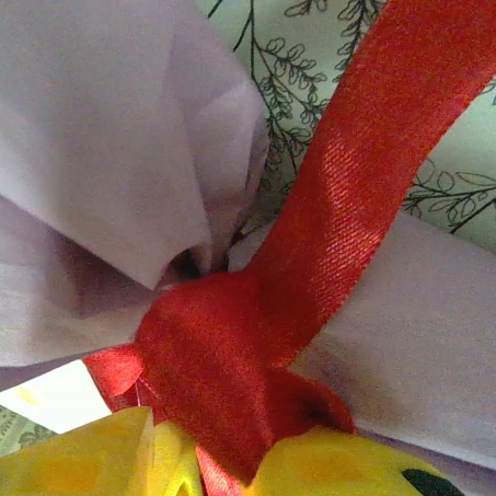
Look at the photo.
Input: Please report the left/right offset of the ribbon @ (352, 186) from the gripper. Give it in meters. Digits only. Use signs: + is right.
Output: +0.025
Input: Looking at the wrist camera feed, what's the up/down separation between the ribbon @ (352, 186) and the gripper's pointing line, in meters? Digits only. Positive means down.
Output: -0.054
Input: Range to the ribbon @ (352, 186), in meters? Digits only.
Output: 0.068
